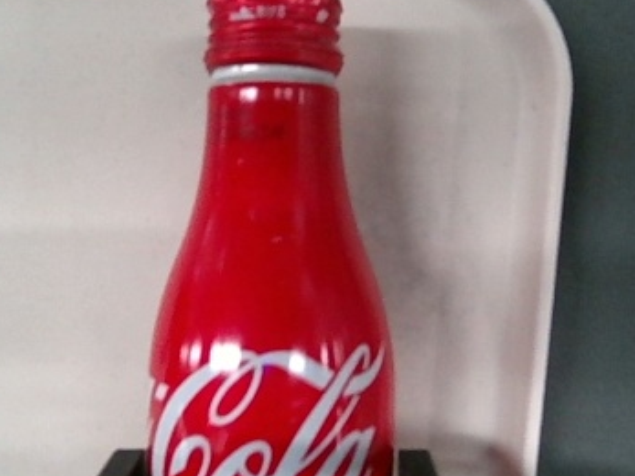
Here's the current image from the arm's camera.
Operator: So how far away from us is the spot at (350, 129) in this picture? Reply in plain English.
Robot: The spot at (350, 129) has a depth from the camera of 17.7 cm.
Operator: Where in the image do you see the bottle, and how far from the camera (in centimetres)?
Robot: (271, 332), 13.0 cm
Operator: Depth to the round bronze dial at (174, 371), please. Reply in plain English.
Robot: I can't see the round bronze dial here.
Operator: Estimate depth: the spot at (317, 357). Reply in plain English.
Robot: The camera is separated from the spot at (317, 357) by 13.0 cm.
